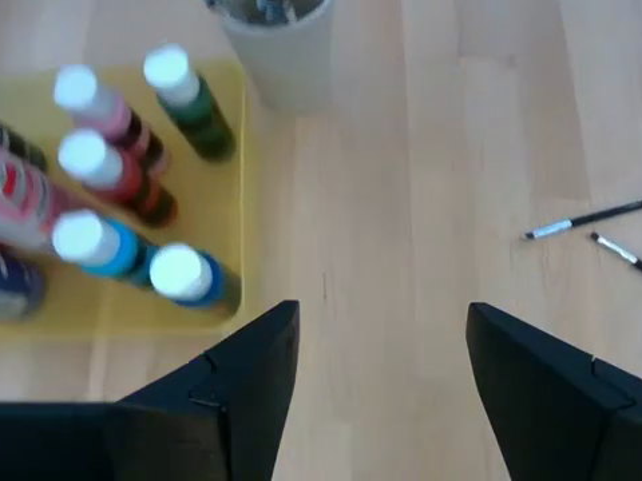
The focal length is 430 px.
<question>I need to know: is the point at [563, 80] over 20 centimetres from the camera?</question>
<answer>yep</answer>
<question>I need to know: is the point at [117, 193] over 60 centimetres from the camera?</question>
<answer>nope</answer>
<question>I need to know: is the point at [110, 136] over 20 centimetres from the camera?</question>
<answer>yep</answer>
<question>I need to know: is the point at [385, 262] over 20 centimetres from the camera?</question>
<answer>yep</answer>
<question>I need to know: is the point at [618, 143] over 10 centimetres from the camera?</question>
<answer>yep</answer>
